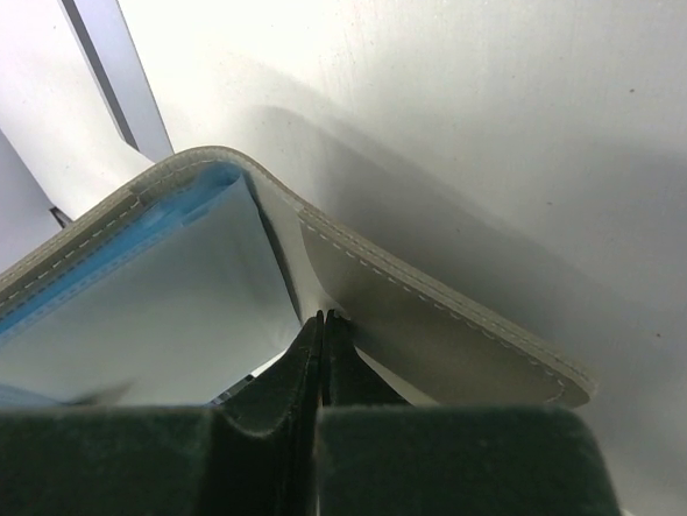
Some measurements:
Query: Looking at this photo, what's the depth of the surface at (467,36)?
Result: 7 centimetres, roughly.
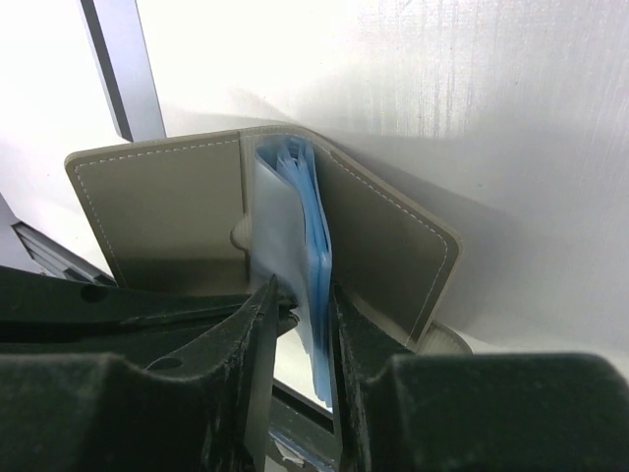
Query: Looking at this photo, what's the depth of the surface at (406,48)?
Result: 11 centimetres, roughly.
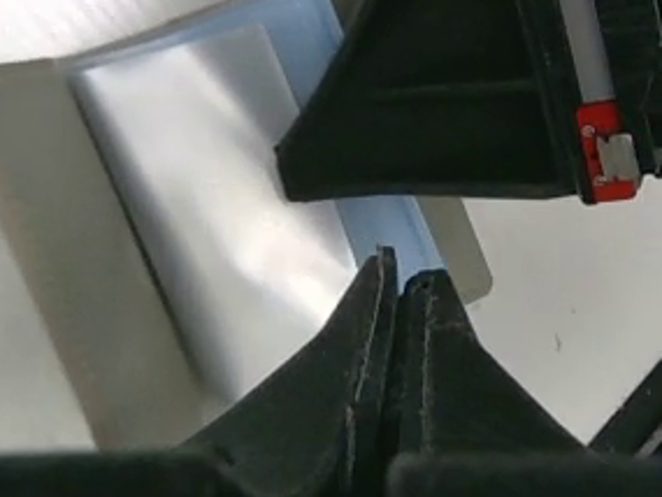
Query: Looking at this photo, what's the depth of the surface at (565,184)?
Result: 17 centimetres, roughly.
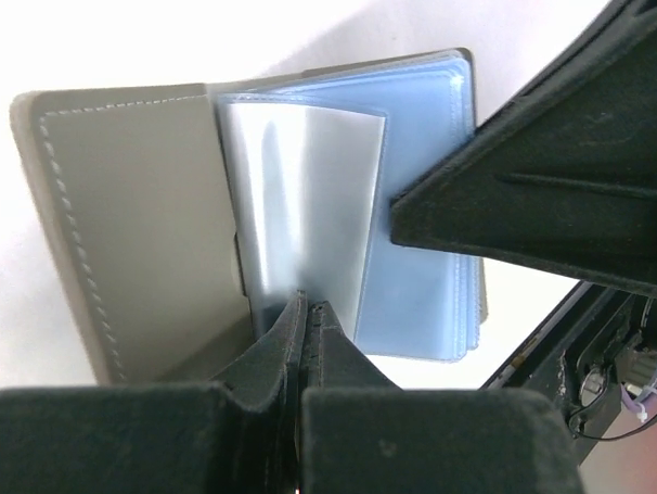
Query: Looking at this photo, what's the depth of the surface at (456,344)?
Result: 15 centimetres, roughly.
